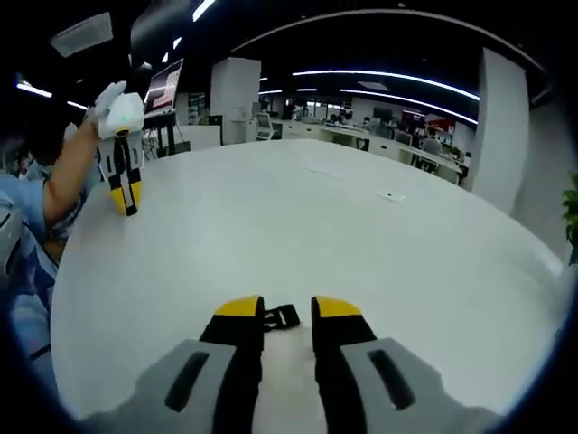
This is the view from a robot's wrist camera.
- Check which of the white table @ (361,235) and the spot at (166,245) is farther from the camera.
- Farther: the white table @ (361,235)
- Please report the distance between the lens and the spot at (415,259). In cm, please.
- 19.4 cm from the camera.
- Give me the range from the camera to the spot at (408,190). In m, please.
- 0.420 m from the camera.
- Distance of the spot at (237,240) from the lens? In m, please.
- It's about 0.213 m away.
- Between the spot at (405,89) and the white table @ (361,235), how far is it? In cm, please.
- It comes to 520.2 cm.
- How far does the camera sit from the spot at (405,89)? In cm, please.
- 329.1 cm.
